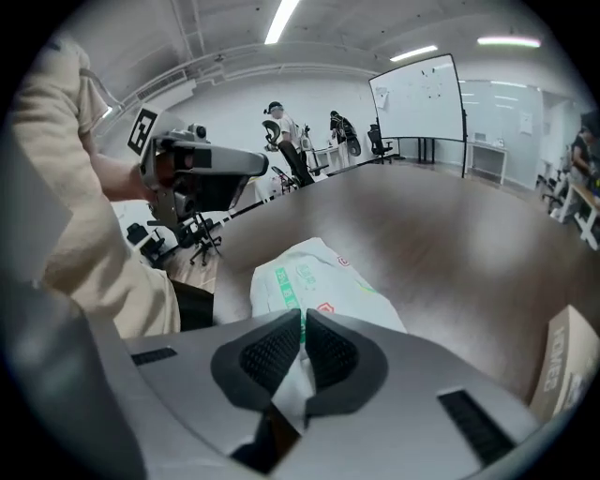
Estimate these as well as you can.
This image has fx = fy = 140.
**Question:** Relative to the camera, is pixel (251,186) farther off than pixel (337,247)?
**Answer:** Yep.

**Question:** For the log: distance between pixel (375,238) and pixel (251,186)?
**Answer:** Approximately 3.317 m.

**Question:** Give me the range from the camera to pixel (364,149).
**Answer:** Approximately 3.655 m.

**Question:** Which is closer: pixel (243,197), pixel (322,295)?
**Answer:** Pixel (322,295).

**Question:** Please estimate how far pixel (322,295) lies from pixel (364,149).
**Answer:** Approximately 4.869 m.

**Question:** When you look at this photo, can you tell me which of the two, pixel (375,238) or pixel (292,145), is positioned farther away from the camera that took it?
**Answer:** Pixel (292,145).

